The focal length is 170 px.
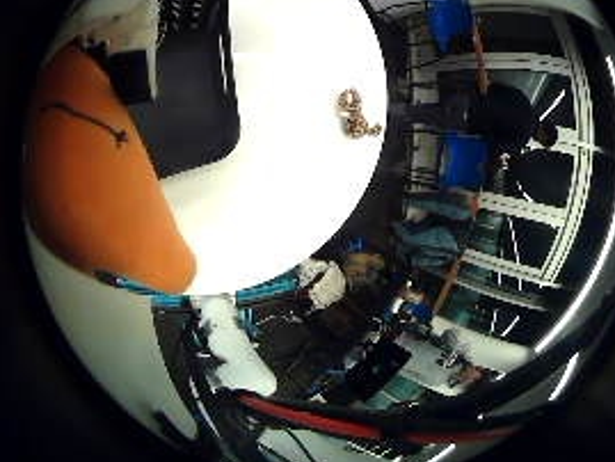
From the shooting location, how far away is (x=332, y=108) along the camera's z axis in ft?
1.26

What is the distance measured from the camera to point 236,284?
458 mm

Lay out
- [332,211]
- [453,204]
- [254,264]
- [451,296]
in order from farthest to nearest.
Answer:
[451,296] > [453,204] > [332,211] > [254,264]

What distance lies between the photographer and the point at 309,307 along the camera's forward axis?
154.9 centimetres

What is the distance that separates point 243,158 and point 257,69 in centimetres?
20.0

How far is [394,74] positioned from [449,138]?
1.11 m

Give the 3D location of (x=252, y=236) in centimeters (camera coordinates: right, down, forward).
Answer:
(-13.5, 1.8, 42.8)

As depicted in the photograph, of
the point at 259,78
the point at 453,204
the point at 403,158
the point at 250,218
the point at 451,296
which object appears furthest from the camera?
the point at 451,296

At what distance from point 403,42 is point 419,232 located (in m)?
2.44

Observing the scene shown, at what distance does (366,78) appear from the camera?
1.260 feet

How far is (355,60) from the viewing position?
0.34m

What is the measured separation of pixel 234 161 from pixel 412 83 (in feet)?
8.07

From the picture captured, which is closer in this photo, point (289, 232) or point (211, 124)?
point (211, 124)

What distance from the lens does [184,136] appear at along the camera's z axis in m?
0.25

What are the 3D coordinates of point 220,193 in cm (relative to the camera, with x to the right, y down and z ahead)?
(-18.6, -6.9, 34.3)

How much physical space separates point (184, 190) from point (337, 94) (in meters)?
0.45

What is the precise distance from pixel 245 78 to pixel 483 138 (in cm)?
165.7

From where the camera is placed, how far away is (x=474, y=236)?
6.477 ft

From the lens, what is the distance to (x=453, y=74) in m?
1.10

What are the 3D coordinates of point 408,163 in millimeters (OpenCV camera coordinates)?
(1399, -871, 1980)

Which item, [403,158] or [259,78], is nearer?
[259,78]

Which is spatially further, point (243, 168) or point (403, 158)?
point (403, 158)

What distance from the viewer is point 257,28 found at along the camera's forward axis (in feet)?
0.63
